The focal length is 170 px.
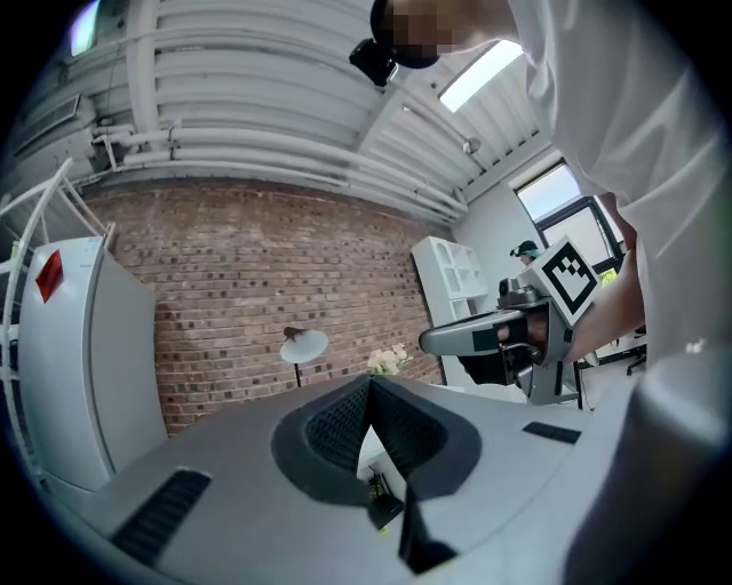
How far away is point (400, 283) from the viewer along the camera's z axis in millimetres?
1695

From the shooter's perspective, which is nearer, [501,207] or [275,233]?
[275,233]

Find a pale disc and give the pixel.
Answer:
[303,342]

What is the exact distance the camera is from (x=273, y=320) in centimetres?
99.1

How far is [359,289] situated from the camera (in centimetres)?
141.2

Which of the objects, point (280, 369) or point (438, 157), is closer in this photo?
point (280, 369)

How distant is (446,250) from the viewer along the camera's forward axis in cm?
187.1

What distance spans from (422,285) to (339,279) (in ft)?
3.194

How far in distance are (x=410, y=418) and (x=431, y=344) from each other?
3.68 inches

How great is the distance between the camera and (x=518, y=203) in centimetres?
184.7

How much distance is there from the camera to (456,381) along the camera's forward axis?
4.905ft

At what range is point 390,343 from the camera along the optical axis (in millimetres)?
1384

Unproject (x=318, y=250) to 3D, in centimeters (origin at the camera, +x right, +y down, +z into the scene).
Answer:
(-37.7, -30.7, 133.5)

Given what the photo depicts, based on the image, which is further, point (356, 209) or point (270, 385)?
point (356, 209)

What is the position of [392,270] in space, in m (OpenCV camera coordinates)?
(0.271, -0.189, 1.702)

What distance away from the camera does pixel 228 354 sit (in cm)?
78.4

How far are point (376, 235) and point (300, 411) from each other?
1.802 meters

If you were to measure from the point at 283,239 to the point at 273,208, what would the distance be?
1.043ft
